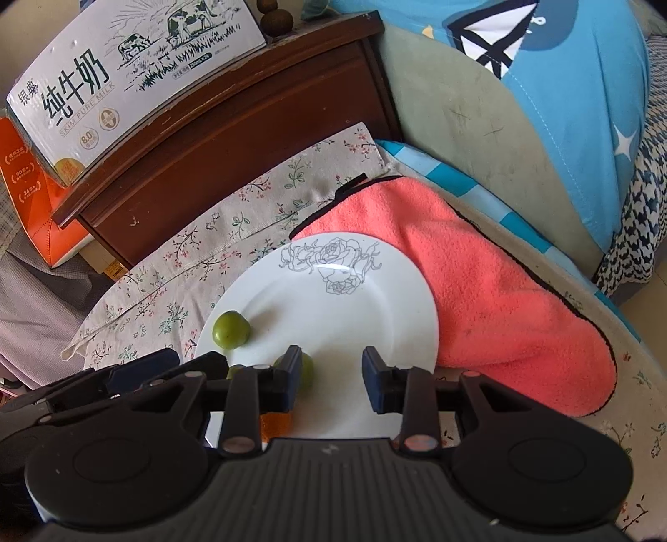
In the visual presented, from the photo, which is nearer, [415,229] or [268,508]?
[268,508]

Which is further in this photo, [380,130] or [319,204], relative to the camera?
[380,130]

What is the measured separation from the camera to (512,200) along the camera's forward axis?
0.25 meters

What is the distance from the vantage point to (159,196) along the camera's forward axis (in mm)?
348

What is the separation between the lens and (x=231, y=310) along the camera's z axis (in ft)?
0.81

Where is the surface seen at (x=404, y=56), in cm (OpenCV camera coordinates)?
(8.4, -24.9, 27.2)

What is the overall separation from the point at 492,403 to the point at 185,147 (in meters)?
0.38

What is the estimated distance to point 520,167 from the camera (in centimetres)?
21.0

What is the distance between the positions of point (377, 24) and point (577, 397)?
40.3cm

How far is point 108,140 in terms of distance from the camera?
30.5 centimetres

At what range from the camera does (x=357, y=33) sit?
273 millimetres

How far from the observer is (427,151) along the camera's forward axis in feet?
1.21

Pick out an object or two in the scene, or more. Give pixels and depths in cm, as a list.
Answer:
- round green fruit (230, 328): 23.7 cm

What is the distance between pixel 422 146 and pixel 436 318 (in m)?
0.28

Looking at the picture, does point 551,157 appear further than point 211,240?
No

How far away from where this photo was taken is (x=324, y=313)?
23.8 cm

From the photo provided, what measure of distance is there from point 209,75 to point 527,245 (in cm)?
38.0

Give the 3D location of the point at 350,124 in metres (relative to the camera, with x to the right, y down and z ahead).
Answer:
(0.028, -0.204, 0.369)
